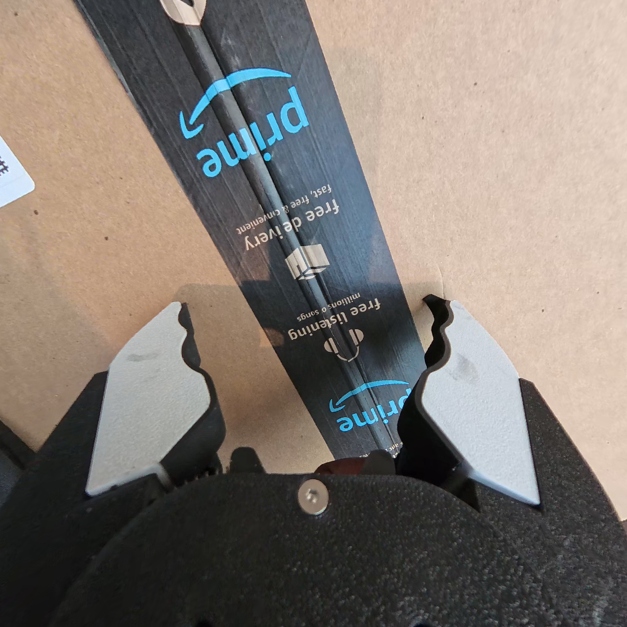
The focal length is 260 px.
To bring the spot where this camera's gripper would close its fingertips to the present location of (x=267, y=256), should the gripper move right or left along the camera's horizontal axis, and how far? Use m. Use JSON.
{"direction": "left", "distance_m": 0.021}

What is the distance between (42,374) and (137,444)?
13.7 centimetres

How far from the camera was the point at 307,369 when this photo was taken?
0.466 ft

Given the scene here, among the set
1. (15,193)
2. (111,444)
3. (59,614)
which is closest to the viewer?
(59,614)

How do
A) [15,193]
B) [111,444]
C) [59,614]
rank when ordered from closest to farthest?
[59,614]
[111,444]
[15,193]

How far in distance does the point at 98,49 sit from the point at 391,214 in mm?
123

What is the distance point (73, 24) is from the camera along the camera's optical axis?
0.302 ft

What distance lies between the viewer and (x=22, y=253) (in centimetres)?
12.1

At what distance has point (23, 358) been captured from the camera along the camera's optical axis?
14.2 cm

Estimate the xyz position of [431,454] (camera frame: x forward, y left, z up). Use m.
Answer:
(0.065, -0.029, -0.035)

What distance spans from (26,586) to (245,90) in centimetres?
14.1

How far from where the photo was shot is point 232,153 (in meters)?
0.106

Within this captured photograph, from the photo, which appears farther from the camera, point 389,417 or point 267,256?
point 389,417

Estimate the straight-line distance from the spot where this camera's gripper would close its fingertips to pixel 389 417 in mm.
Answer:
82

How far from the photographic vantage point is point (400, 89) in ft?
0.318

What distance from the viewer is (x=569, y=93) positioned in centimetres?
9.7

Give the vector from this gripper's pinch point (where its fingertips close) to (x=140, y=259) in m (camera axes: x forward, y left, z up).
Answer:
(-0.024, 0.079, 0.016)

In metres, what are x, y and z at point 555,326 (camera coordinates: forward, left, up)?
(0.136, -0.125, -0.007)

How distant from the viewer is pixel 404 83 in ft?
0.316

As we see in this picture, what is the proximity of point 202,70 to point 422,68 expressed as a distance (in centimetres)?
8.0

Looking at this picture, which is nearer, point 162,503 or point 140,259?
point 162,503

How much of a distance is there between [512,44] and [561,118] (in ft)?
0.108

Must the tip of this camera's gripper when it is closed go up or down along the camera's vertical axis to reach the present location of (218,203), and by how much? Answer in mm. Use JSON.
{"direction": "up", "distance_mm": 38}

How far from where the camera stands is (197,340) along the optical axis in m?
0.137

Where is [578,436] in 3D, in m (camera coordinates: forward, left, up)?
(0.160, -0.162, -0.075)

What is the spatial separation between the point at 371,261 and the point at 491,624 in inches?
4.26

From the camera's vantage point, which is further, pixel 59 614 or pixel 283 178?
pixel 283 178
